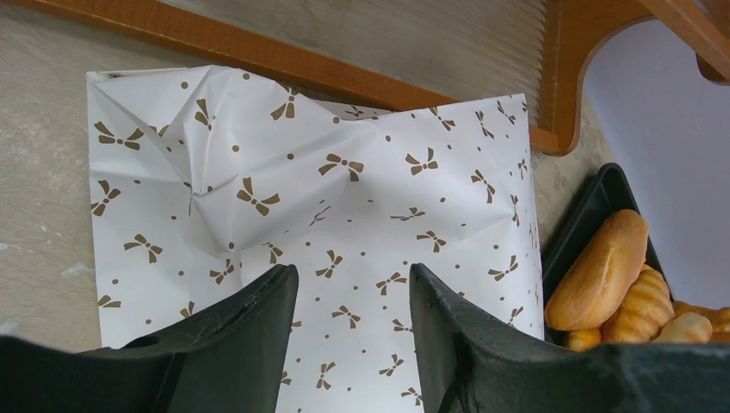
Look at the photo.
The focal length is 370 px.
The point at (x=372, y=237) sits 7.7 inches from the camera.
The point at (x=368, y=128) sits 6.0 inches from the camera.
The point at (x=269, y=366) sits 4.3 inches from the camera.
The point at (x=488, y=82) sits 13.8 inches from the camera.
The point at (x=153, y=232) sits 7.3 inches from the camera.
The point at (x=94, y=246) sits 7.1 inches from the camera.
